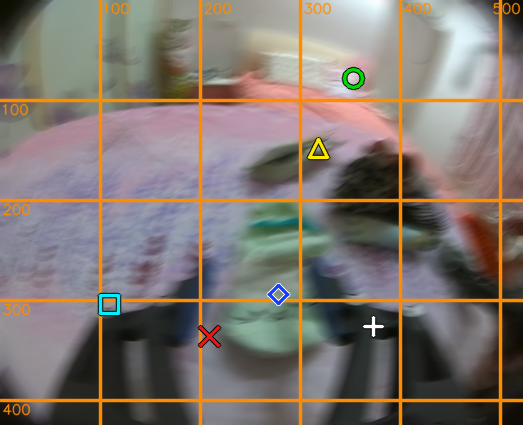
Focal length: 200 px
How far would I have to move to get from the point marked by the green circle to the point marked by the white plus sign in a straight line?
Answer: Approximately 2442 mm.
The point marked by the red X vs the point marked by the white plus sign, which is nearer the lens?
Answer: It looks like the point marked by the white plus sign is nearer.
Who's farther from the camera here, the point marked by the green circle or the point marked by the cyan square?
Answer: That would be the point marked by the green circle.
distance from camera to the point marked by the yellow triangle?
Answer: Somewhere near 236 mm.
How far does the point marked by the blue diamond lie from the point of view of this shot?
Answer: 128 mm, roughly.
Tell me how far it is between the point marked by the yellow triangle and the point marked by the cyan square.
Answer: I get 270 mm.
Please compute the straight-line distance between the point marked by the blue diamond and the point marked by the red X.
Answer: Approximately 54 mm.
